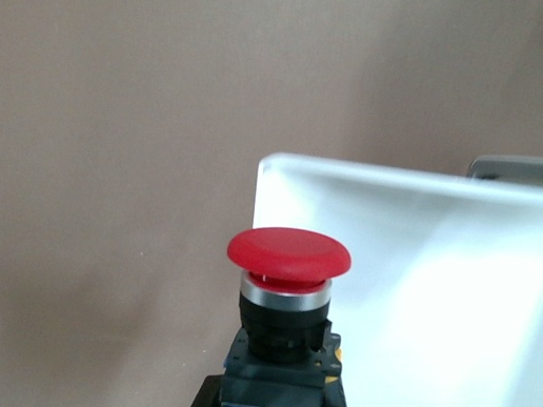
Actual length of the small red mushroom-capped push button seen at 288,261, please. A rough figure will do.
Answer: Approx. 39 millimetres
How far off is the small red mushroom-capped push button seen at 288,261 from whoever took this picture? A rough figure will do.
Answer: Approx. 126 millimetres
